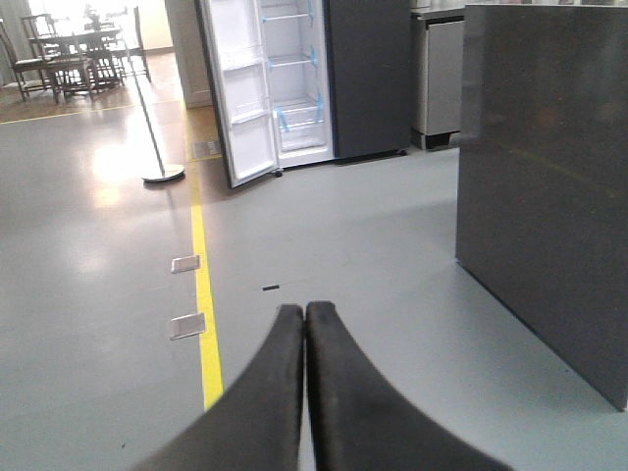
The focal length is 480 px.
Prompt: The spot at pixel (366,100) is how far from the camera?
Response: 2.822 m

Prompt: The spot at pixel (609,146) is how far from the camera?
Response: 1.060 m

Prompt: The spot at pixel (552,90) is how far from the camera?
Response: 1.191 m

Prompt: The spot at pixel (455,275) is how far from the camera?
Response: 1.751 m

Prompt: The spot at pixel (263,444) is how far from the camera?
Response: 0.063 m

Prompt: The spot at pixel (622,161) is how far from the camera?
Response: 1.037 m

